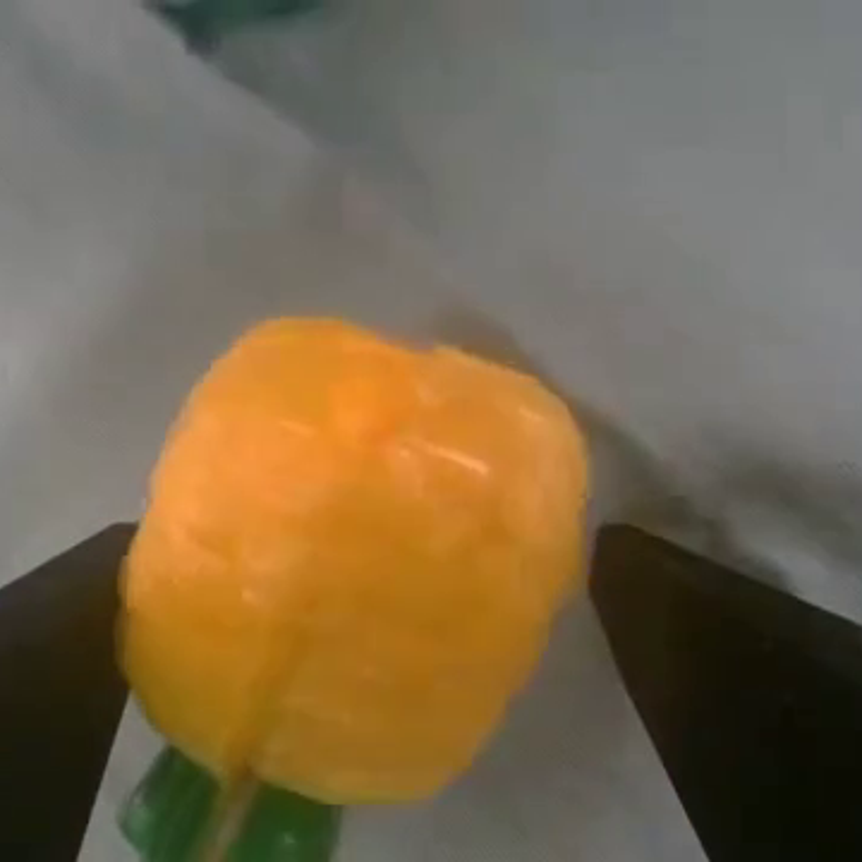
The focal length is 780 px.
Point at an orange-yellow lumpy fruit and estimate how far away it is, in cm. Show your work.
Pixel: (357, 559)
Opposite edges: (282, 783), (427, 350)
Size in pixels = sqrt((427 - 282)^2 + (783 - 350)^2) = 457 px
Real size ≈ 4.7 cm
Depth = focal length * real size / size in pixels = 780 * 4.7 / 457 = 8.0 cm
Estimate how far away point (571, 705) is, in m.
0.105
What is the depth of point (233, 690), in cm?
7.6
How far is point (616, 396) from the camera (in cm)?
10.6
